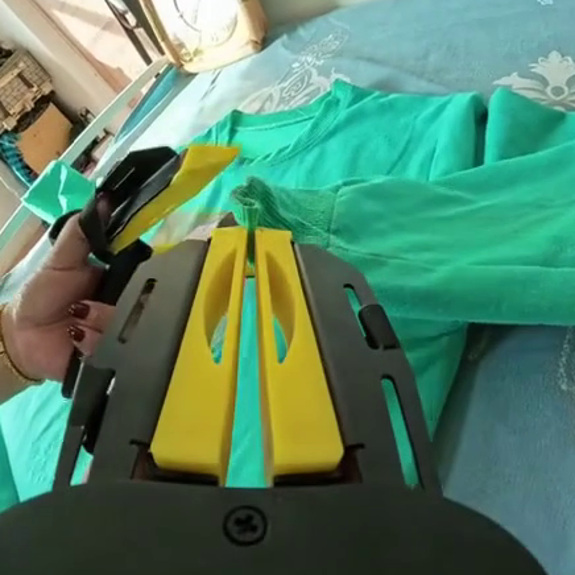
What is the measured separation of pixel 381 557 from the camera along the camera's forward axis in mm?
47

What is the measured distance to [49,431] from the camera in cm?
34.9

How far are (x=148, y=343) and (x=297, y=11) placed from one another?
33.65 inches

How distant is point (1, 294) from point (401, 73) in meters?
0.909

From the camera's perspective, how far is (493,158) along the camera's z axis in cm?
24.4

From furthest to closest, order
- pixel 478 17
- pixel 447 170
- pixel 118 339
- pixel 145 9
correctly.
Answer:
pixel 145 9 → pixel 478 17 → pixel 447 170 → pixel 118 339

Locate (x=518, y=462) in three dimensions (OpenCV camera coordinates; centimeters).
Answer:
(12.0, 9.1, 16.1)

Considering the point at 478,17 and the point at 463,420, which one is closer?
the point at 463,420

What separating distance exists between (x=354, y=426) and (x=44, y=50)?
2211mm

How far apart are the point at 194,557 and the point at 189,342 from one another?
0.046m

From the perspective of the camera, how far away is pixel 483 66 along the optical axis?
0.320m

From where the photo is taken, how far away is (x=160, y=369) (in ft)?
0.241

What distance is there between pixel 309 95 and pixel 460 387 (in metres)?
0.429

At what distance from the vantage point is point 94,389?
6.8 centimetres

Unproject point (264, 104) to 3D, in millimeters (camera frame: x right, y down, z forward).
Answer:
(-31, -285, 532)

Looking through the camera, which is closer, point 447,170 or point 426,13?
point 447,170

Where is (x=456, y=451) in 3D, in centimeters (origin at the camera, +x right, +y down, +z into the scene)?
(9.2, 8.9, 18.1)

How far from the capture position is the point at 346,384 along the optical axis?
7.6cm

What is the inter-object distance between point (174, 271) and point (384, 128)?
0.321m

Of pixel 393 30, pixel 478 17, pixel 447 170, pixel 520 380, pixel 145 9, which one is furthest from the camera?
pixel 145 9

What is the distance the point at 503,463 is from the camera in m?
0.165

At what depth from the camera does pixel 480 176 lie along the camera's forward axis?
0.733 ft

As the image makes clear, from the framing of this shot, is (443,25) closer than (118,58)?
Yes
